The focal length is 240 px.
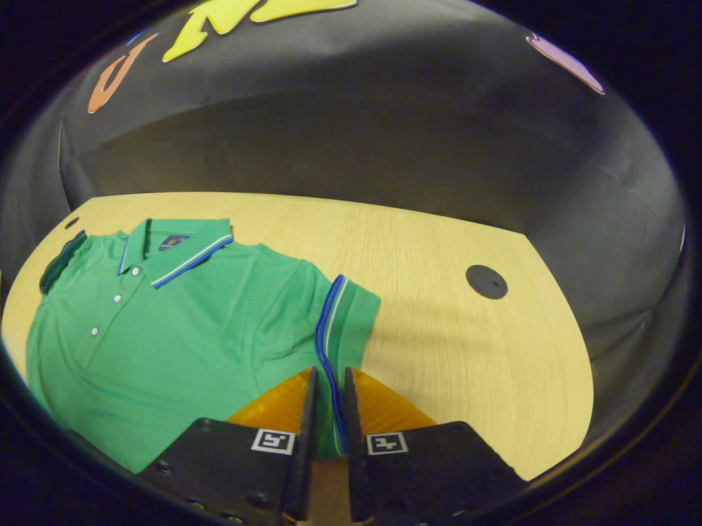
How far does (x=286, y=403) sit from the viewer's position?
89 millimetres

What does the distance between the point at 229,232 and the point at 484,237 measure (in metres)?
0.341

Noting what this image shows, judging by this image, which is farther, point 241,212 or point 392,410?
point 241,212

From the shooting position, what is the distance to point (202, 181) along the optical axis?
32.5 centimetres

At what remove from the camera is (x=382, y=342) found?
163mm

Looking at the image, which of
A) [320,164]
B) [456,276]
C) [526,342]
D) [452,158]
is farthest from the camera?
[320,164]

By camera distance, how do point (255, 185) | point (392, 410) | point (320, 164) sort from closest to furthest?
1. point (392, 410)
2. point (320, 164)
3. point (255, 185)

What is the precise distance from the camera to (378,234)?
277 mm

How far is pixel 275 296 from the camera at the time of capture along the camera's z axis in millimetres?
187

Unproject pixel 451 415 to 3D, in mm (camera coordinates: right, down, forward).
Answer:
(71, 115, 116)

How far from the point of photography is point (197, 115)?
21.8 cm

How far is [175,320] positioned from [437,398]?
8.26 inches

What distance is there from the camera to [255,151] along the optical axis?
0.277m

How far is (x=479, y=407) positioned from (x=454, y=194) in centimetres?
29.4

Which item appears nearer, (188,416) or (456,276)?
(188,416)

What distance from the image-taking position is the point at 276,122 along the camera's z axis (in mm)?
238

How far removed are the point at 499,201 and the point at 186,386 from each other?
42.7 cm

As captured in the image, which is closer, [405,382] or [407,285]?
[405,382]

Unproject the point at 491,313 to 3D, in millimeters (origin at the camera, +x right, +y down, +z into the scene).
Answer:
(135, 53, 192)

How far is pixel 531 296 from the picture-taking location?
8.44 inches

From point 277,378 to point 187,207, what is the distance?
0.327m

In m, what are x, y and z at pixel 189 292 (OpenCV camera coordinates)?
(-0.143, 0.029, 0.173)

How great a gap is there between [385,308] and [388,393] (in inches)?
3.66
